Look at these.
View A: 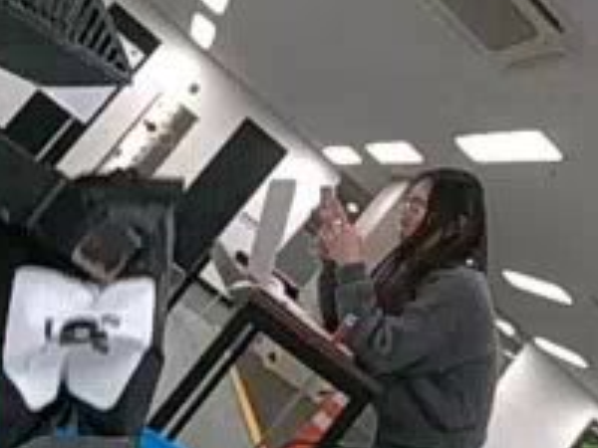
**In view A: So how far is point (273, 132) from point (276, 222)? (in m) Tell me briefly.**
Looks like 5.85 m.

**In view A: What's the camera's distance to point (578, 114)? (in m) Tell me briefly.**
Estimated at 3.45 m.

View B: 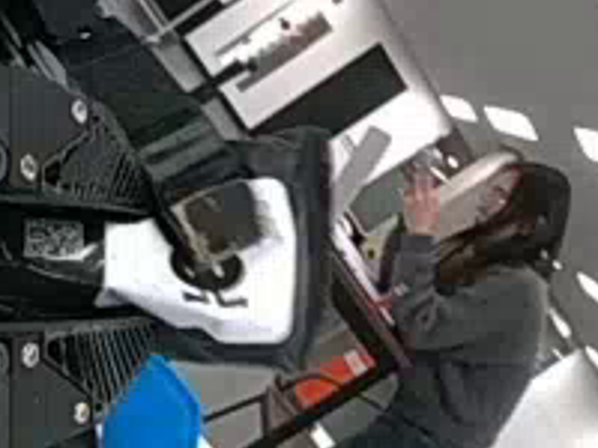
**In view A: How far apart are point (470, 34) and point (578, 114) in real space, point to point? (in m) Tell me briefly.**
Somewhere around 0.74 m.

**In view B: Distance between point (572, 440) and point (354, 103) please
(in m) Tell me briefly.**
Approximately 4.64 m.

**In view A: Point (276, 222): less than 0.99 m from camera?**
no

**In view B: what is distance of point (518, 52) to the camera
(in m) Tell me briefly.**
Roughly 4.76 m from the viewpoint.

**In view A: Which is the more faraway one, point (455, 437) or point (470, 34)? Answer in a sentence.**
It would be point (470, 34).

